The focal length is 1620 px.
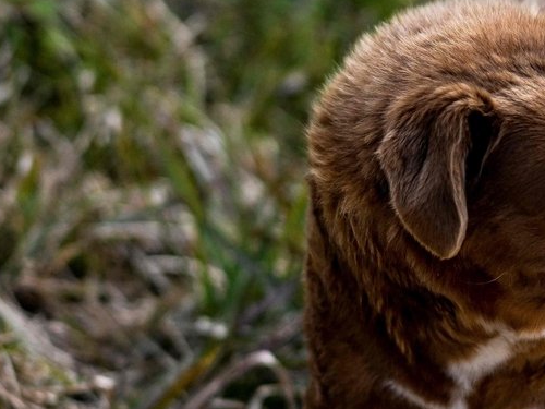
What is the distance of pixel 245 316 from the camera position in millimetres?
4663

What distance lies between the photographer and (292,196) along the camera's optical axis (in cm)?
543

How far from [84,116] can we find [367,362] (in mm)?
2348

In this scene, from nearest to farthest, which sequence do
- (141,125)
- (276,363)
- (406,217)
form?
(406,217)
(276,363)
(141,125)

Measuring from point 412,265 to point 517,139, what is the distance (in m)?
0.34

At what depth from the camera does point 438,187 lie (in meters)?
3.10

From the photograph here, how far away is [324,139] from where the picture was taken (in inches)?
137

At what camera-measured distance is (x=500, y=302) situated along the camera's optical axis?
10.9 feet

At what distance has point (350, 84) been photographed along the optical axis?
3.50 m

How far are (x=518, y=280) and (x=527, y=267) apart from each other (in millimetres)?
40

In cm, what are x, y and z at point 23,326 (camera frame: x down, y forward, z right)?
(35, 476, -71)

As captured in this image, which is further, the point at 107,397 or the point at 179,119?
the point at 179,119

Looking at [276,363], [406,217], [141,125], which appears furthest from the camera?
[141,125]

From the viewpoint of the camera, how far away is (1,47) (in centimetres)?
571

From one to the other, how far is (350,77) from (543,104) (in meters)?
0.48

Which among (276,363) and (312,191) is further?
(276,363)

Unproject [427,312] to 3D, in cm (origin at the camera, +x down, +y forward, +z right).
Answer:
(23, 339, 32)

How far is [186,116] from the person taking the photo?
5.64m

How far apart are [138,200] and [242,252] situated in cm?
71

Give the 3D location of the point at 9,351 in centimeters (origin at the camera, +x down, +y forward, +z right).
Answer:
(41, 454, -72)

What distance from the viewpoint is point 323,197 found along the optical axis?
11.5 feet

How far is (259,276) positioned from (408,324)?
1.38m
